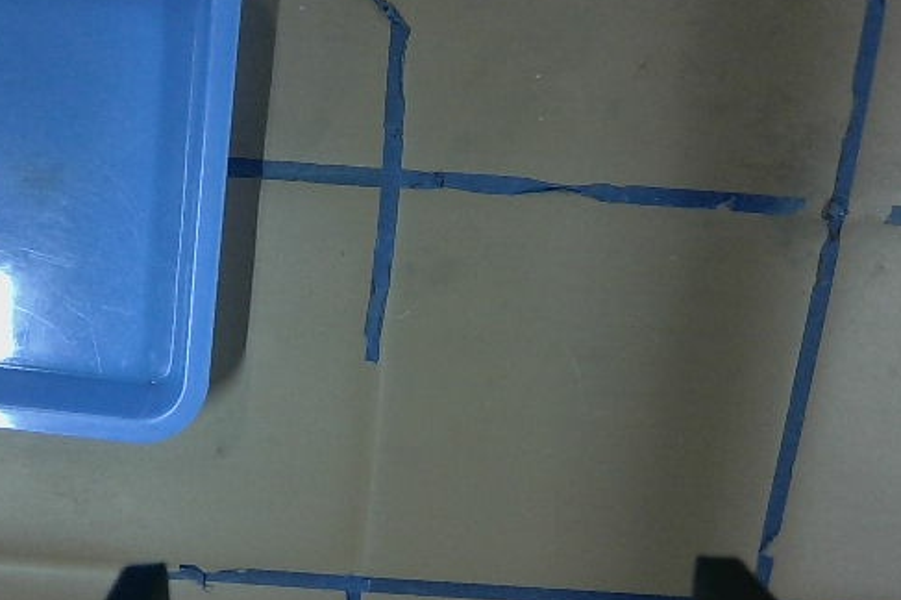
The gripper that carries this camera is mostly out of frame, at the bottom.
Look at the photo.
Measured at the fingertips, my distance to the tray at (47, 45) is 36.7 cm.
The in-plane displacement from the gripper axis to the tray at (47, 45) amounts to 17.3 cm left and 14.6 cm up.
